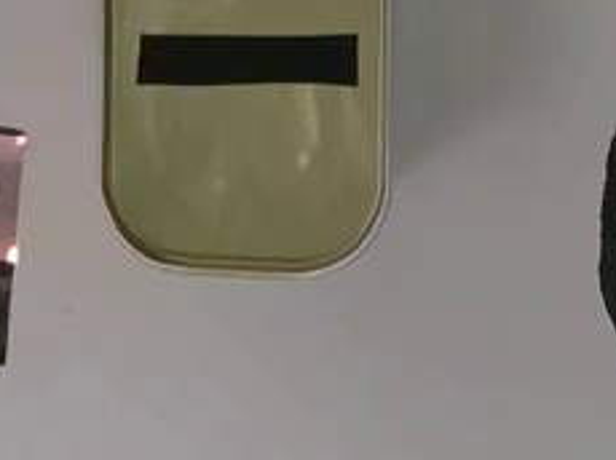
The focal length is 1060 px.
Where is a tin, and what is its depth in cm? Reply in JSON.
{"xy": [250, 6], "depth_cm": 20.4}
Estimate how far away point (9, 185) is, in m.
0.26
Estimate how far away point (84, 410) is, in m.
0.26
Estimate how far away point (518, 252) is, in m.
0.25
